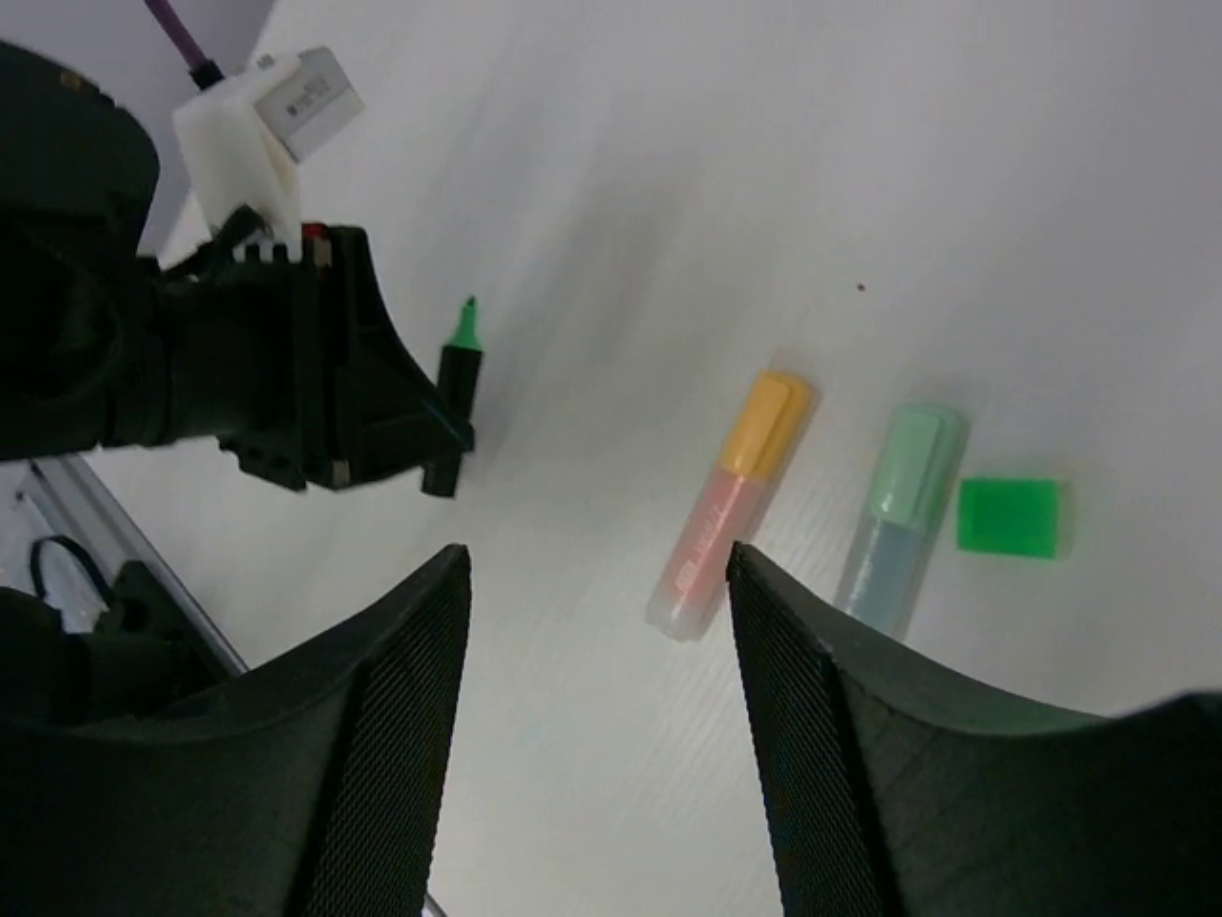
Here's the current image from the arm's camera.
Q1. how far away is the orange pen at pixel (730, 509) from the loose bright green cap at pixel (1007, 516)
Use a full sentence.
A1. Measured in 3D, the distance from the loose bright green cap to the orange pen is 10.0cm.

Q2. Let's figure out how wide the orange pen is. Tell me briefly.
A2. The estimated width of the orange pen is 2.6cm.

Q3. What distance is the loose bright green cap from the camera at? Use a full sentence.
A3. From where the picture was taken, the loose bright green cap is about 25.4cm away.

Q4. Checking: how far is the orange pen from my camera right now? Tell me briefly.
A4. Measured from the camera, the orange pen is 30.4cm away.

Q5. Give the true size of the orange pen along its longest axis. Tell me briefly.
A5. At its longest, the orange pen measures roughly 11.8cm.

